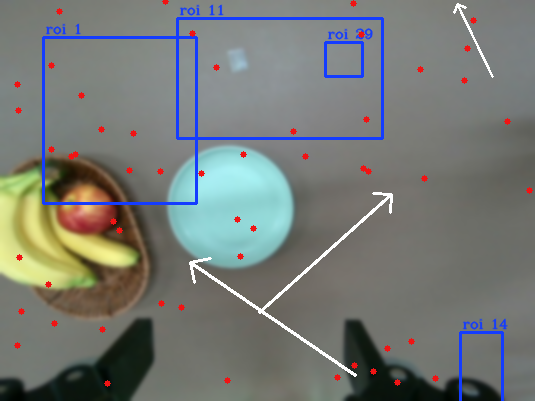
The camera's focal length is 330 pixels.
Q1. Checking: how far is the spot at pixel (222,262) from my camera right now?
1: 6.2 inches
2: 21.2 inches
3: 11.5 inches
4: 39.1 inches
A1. 2

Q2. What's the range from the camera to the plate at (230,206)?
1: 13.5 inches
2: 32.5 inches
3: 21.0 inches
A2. 3

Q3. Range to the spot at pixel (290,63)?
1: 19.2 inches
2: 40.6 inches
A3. 1

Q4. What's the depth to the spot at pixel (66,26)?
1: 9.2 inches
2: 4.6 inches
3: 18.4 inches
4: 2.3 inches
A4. 3

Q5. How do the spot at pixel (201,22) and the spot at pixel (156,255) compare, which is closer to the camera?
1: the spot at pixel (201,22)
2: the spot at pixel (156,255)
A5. 1

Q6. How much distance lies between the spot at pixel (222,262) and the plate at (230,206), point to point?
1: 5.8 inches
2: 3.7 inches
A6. 2

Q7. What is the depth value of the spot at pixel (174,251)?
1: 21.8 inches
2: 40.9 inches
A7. 1

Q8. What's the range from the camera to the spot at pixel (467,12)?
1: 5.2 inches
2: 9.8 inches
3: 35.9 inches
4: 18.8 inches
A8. 4

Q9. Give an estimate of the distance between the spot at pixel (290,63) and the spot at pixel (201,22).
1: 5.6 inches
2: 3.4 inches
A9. 1

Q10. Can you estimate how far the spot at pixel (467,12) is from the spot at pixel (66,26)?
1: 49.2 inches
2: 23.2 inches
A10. 2

